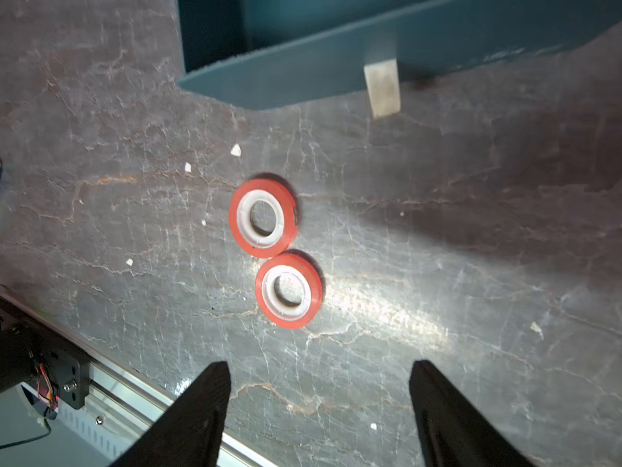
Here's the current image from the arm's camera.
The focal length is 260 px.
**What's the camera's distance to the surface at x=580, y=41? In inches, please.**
5 in

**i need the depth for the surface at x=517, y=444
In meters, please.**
0.16 m

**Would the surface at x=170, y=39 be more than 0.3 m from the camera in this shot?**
Nope

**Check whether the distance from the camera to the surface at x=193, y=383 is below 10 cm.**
Yep

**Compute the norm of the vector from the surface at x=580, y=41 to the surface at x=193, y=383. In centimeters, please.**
21 cm

